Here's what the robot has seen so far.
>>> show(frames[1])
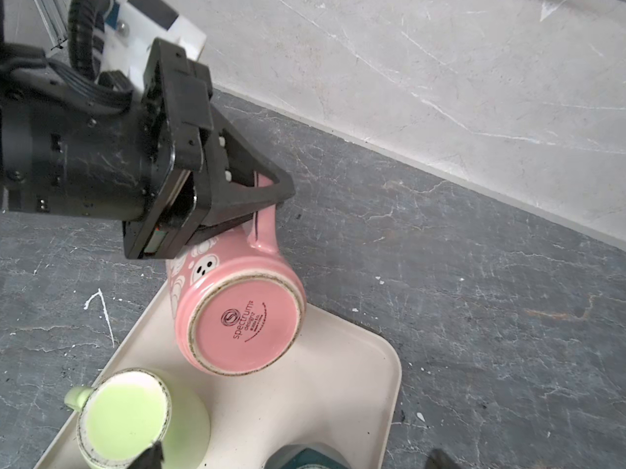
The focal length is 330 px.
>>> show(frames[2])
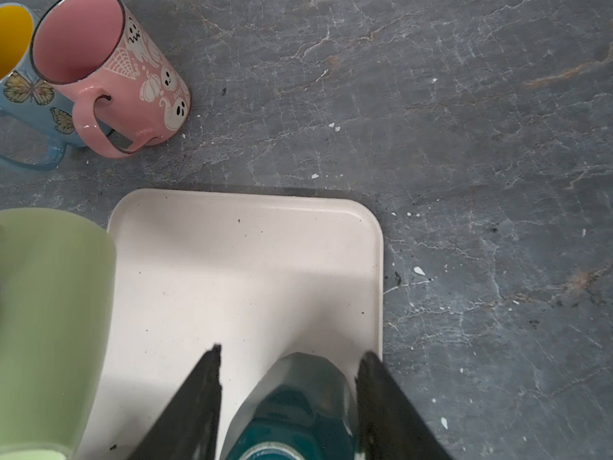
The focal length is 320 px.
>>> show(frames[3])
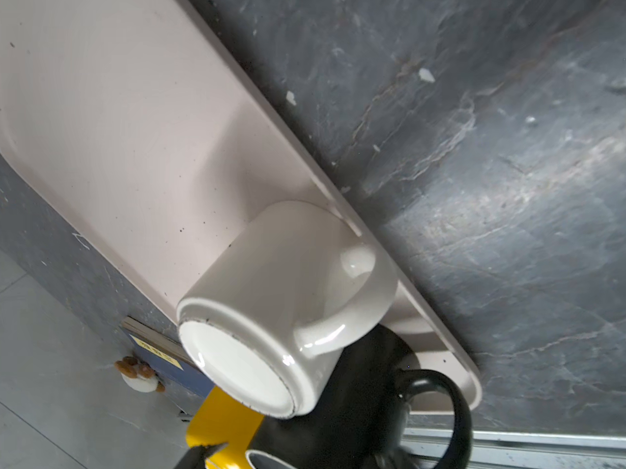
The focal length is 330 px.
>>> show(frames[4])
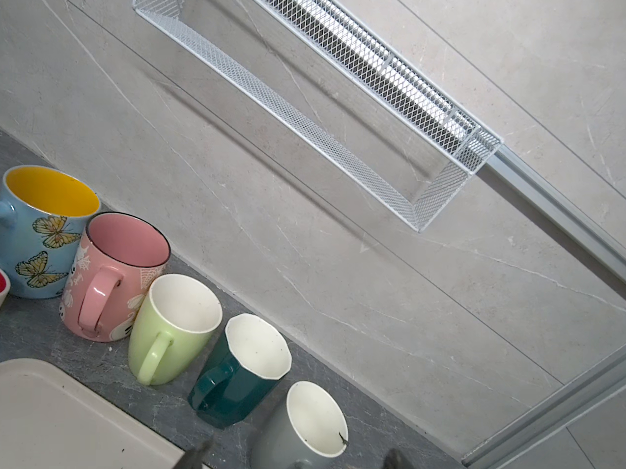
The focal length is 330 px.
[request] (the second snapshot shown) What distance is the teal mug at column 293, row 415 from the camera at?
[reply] 16.8 cm
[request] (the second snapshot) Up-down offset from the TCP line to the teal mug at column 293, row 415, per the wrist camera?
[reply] down by 8.9 cm
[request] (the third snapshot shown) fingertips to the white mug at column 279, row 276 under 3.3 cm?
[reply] nope
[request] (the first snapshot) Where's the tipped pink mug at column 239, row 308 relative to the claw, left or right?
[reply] left
